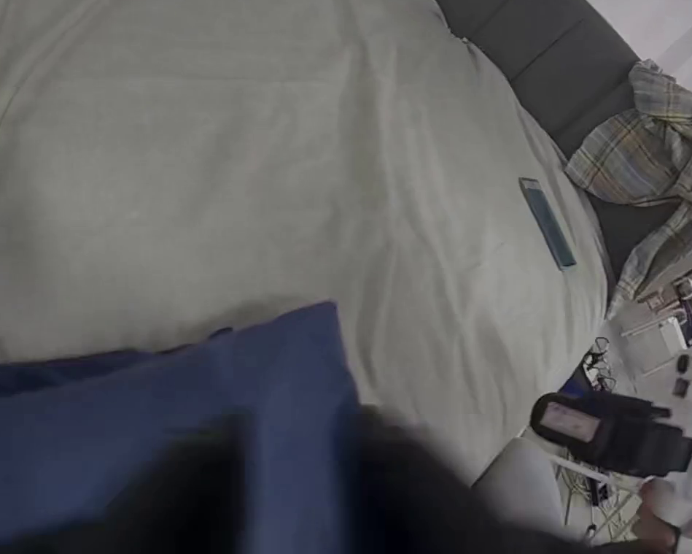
Query: Where along the depth axis is the spot at (x=444, y=23), counting from the camera, in centimeters?
Result: Maybe 81.7 cm.
Query: Give me the range from the camera to the spot at (x=577, y=422). Give it in centimeters.
Result: Maybe 25.3 cm.
Query: Depth estimate for the spot at (x=620, y=432), please. Give it in centimeters.
Result: Maybe 23.2 cm.
Query: Is it the case that the spot at (x=481, y=146) is closer to the camera than the spot at (x=421, y=120)? (Y/N)
Result: N
Query: How far is the spot at (x=470, y=148) from me, looking through this camera, in centimeters?
Result: About 55.9 cm from the camera.
